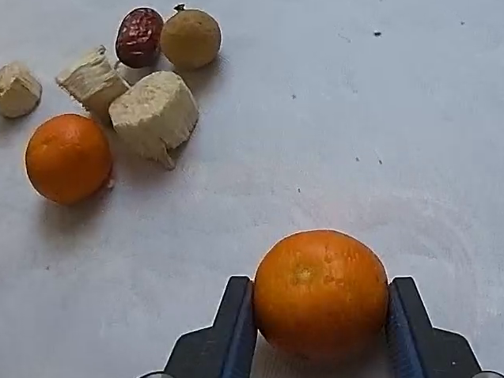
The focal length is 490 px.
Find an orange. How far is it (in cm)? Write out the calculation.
Location: (318, 284)
Opposite edges: (253, 296), (387, 296)
Span in pixels = 387 − 253 = 134 px
Real span ≈ 3.1 cm
Distance = focal length × real span / span in pixels = 490 × 3.1 / 134 = 11.3 cm
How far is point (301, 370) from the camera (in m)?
0.123
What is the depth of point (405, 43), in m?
0.173
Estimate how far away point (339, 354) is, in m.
0.109
